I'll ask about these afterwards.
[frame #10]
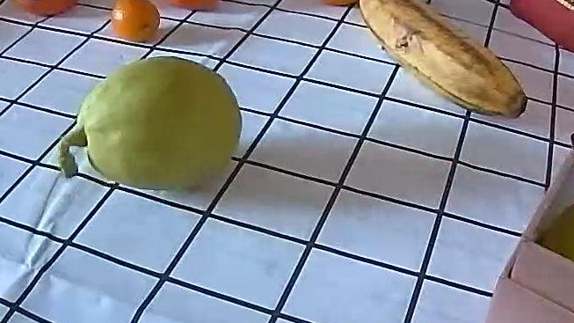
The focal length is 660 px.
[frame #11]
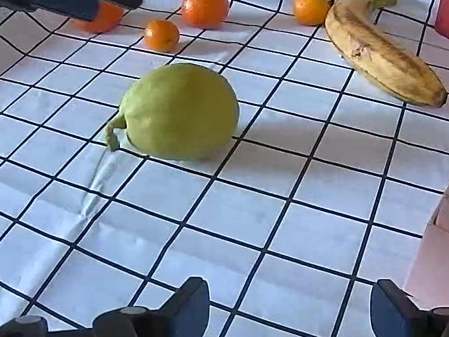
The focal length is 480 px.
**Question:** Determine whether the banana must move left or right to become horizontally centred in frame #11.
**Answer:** Left.

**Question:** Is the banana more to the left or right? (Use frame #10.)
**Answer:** Right.

